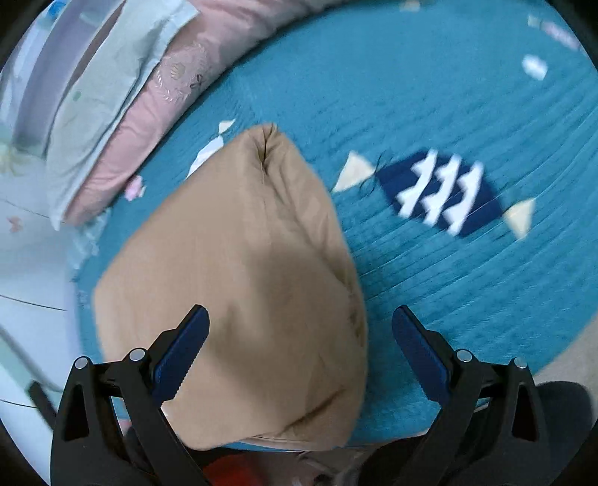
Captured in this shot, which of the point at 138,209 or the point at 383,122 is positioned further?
the point at 138,209

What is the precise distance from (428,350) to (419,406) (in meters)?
0.099

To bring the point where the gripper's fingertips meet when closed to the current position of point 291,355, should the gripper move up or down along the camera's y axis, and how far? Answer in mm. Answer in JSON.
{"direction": "down", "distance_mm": 27}

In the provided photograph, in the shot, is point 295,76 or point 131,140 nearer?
point 295,76

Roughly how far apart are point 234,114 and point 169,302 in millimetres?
266

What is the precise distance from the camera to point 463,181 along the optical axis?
135mm

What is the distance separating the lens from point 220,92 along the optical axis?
0.326 meters

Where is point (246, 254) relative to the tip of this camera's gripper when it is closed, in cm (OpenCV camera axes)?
(-3.3, -3.0, 0.8)

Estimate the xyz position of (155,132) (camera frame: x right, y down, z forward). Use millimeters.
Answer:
(-288, -224, 354)

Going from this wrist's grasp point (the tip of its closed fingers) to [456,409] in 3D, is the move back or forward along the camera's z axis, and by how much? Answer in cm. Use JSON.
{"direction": "back", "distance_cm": 9.0}

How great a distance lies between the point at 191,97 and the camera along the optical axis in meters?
0.327

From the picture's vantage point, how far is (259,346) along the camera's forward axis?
12.4 centimetres

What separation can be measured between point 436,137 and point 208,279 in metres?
0.204

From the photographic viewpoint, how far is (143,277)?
0.164m

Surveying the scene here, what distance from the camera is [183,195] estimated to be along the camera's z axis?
167 mm

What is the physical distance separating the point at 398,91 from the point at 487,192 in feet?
0.420

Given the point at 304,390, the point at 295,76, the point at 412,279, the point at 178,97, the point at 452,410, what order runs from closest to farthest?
the point at 452,410
the point at 304,390
the point at 412,279
the point at 295,76
the point at 178,97

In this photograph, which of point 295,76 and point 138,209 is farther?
point 138,209

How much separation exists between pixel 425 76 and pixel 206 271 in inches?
10.48

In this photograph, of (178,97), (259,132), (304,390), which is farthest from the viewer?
(178,97)

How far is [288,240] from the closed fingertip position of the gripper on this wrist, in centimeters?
4.0

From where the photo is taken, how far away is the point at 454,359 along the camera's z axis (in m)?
0.060

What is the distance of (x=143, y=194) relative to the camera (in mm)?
385

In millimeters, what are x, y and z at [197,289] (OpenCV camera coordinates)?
(-70, 31, 144)

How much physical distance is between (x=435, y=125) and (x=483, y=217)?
88 mm

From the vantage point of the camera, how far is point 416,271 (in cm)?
14.3

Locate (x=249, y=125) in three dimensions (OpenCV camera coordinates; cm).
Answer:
(-6.3, -15.0, 25.8)
